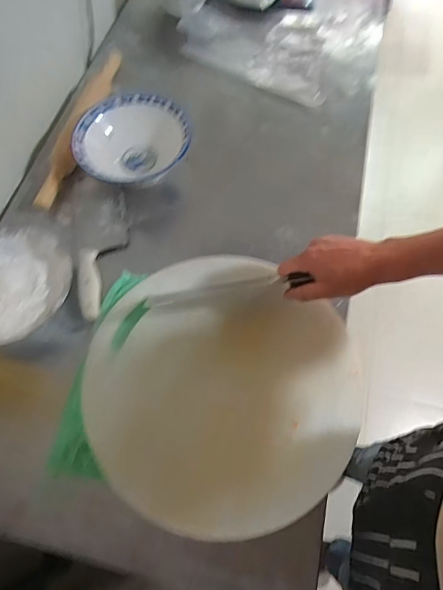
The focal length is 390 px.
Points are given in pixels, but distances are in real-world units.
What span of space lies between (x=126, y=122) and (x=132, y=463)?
1.802 ft

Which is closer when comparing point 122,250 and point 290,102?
point 122,250

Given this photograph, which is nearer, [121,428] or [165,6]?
[121,428]

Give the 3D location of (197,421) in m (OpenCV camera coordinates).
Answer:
(-0.032, 0.170, 0.526)

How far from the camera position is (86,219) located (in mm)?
668

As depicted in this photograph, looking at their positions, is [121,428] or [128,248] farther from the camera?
[128,248]

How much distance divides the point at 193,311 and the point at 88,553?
1.066 feet

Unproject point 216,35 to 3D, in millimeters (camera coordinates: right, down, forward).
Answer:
(-11, -577, 867)

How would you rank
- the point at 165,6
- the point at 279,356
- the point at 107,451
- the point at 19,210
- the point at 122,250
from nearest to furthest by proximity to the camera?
the point at 107,451
the point at 279,356
the point at 122,250
the point at 19,210
the point at 165,6

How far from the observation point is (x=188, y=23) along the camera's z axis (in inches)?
34.57

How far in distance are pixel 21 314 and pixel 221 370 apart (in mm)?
306

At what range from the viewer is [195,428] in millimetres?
521

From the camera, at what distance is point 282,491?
48.1 cm

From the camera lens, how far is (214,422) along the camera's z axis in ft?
1.726

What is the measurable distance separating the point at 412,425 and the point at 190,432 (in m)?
0.372

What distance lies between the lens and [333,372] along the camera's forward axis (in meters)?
0.543

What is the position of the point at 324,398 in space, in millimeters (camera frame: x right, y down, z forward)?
(140, 141, 533)

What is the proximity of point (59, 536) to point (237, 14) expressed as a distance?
1046mm

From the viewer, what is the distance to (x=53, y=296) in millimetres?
555

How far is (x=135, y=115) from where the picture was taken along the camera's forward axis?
68.5 cm

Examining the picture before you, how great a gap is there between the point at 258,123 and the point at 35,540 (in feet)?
2.515

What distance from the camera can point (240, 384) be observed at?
1.795 feet

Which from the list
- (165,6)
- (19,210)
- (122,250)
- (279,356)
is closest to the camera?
(279,356)
